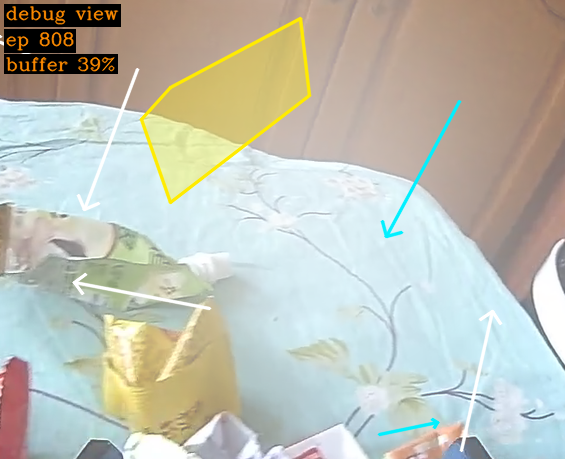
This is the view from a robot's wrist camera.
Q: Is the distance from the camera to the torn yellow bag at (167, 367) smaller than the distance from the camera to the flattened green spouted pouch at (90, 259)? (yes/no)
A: yes
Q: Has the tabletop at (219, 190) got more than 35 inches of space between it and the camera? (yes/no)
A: no
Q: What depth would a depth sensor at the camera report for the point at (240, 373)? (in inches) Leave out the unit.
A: 10.0
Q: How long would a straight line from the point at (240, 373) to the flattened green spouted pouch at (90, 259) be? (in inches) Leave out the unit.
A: 3.7
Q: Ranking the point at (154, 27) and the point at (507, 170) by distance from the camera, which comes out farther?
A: point at (507, 170)
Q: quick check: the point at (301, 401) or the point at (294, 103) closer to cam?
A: point at (301, 401)
